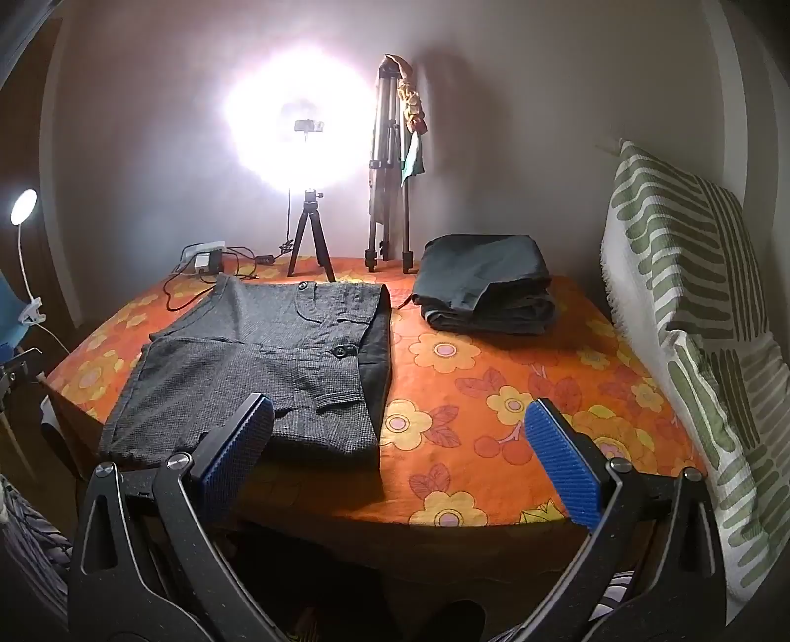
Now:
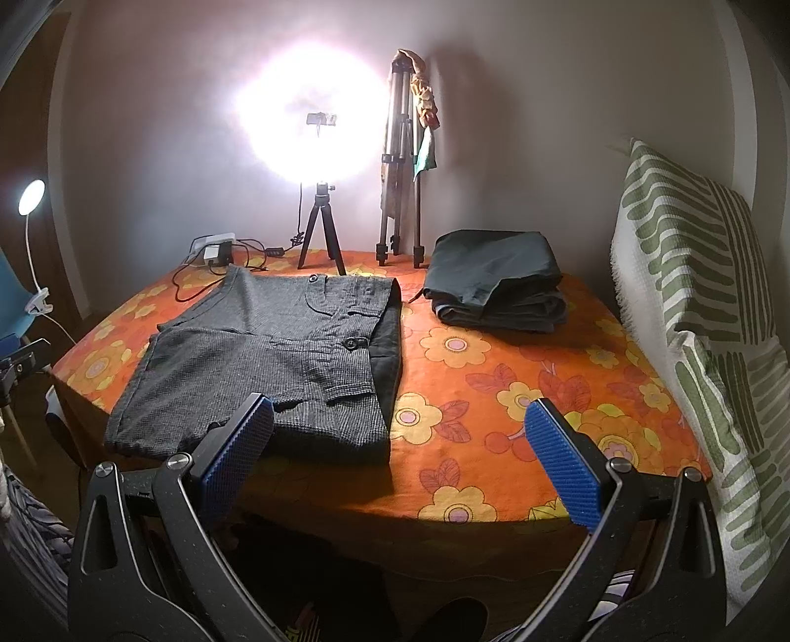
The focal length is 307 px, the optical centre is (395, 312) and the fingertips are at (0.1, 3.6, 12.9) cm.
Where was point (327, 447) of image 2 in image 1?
[317, 454]
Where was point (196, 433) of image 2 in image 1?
[188, 443]
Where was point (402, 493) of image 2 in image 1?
[392, 498]
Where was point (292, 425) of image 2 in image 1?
[281, 434]
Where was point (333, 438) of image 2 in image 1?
[322, 446]
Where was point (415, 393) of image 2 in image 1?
[404, 400]
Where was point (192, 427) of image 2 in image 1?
[184, 436]
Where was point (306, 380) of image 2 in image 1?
[296, 388]
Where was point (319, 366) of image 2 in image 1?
[308, 374]
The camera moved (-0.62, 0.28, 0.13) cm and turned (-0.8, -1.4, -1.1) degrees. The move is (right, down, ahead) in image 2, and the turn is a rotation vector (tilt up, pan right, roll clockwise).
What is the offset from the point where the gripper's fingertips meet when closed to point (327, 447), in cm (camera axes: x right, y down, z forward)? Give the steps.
In image 1: (317, 454)
Lens distortion: too large to triangulate
Estimated depth ≈ 26.2 cm
Right of the camera ≈ -6.4 cm
Down from the camera ≈ 12.5 cm
From the fingertips = (right, down, depth) - fingertips = (-6.4, 12.5, 26.2) - (0.1, 3.6, 12.9) = (-6.5, 8.9, 13.3) cm
Between the fingers? no
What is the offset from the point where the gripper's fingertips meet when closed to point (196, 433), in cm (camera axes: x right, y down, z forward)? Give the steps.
In image 1: (188, 443)
Lens distortion: too large to triangulate
Estimated depth ≈ 23.8 cm
Right of the camera ≈ -19.6 cm
Down from the camera ≈ 11.9 cm
From the fingertips = (right, down, depth) - fingertips = (-19.6, 11.9, 23.8) - (0.1, 3.6, 12.9) = (-19.7, 8.3, 10.9) cm
Between the fingers? no
